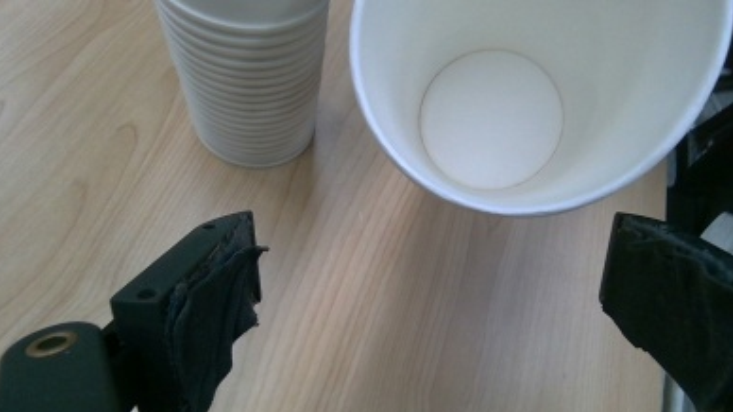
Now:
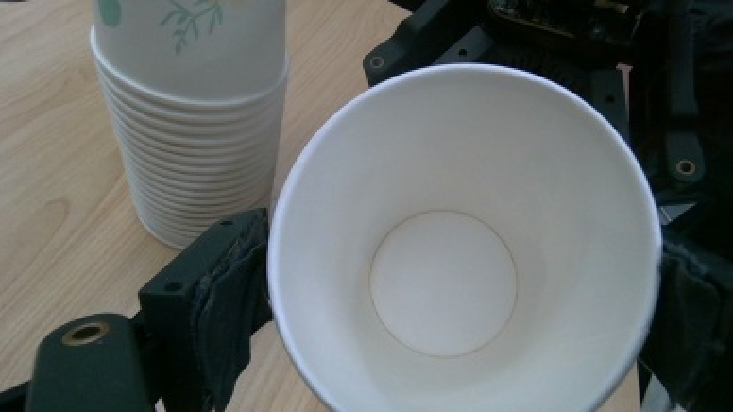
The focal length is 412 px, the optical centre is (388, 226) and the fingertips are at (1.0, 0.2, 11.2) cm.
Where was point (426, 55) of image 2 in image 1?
out of view
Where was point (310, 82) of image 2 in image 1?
out of view
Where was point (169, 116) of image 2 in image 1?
[222, 40]
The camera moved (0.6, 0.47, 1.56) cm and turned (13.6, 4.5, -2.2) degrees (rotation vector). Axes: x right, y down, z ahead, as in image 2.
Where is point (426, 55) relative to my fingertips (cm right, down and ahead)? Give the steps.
Match in image 1: out of view, so can't triangulate
Depth ≈ 15.1 cm
Right of the camera = (x − centre x) × depth ÷ focal length = (426 − 388) × 15.1 ÷ 412 = 1.4 cm
Down from the camera = (y − centre y) × depth ÷ focal length = (55 − 226) × 15.1 ÷ 412 = -6.3 cm
From the fingertips = (right, down, depth) − fingertips = (1.4, -6.3, 15.1) − (1.0, 0.2, 11.2) = (0.4, -6.5, 3.9) cm
Is that point where the fingertips would close? no
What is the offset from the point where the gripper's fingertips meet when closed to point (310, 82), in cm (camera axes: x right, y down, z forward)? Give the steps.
Match in image 1: out of view, so can't triangulate
Depth ≈ 33.4 cm
Right of the camera = (x − centre x) × depth ÷ focal length = (310 − 388) × 33.4 ÷ 412 = -6.3 cm
Down from the camera = (y − centre y) × depth ÷ focal length = (82 − 226) × 33.4 ÷ 412 = -11.7 cm
From the fingertips = (right, down, depth) − fingertips = (-6.3, -11.7, 33.4) − (1.0, 0.2, 11.2) = (-7.3, -11.9, 22.2) cm
Is that point where the fingertips would close? no
